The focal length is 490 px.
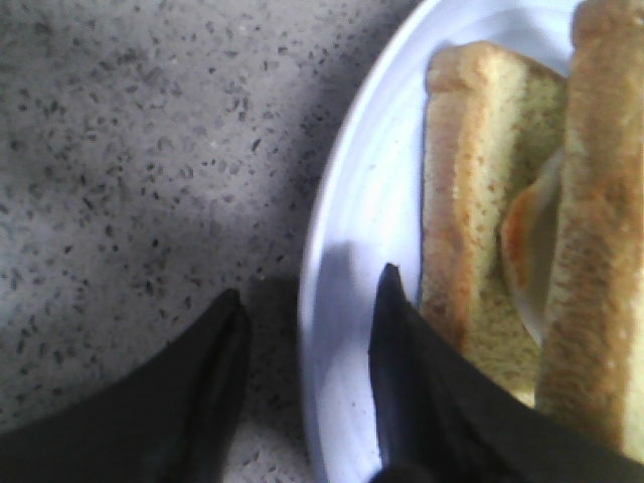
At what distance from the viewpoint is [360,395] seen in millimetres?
140

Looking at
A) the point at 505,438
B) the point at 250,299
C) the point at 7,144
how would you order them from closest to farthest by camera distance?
the point at 505,438 → the point at 7,144 → the point at 250,299

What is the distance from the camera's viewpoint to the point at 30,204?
0.110 m

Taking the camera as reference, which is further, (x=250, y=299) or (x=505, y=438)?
(x=250, y=299)

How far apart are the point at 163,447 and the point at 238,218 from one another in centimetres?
7.7

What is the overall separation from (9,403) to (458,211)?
0.390ft

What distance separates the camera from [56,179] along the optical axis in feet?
0.370

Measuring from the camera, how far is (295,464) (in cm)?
14.2

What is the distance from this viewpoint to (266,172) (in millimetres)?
136

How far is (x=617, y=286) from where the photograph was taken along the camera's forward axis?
105 millimetres

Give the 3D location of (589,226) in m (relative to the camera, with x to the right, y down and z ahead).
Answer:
(0.060, 0.002, 0.112)

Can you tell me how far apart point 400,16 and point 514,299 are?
0.306 feet

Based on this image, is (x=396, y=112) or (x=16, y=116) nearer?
(x=16, y=116)

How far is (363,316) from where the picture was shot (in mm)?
142

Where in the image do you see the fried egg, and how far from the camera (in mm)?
(523, 253), 137 mm

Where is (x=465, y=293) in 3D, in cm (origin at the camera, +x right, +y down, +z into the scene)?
(4.0, 2.1, 13.9)

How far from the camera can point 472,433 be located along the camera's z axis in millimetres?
69
